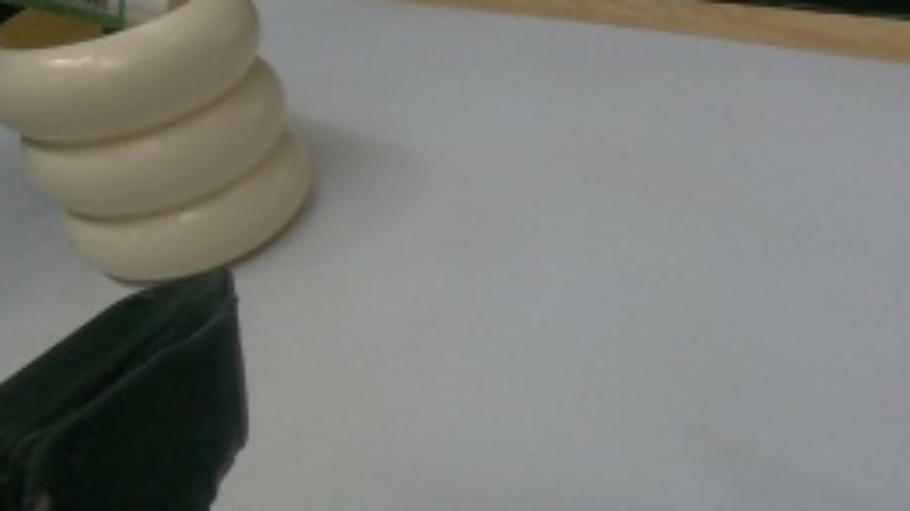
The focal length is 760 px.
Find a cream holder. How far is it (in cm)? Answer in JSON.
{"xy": [145, 113], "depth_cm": 26.3}
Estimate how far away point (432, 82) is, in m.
0.43
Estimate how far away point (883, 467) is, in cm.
20.0
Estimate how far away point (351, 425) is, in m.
0.24
